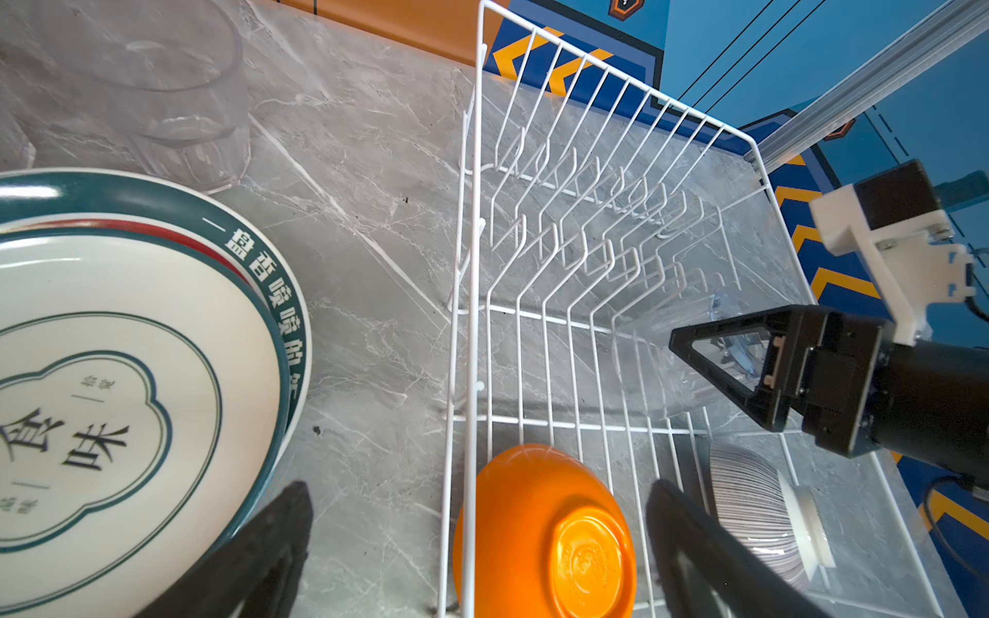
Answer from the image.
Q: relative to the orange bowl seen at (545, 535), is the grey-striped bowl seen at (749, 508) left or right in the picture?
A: right
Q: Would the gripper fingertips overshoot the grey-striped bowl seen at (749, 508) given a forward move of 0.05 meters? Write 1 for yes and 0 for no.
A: 0
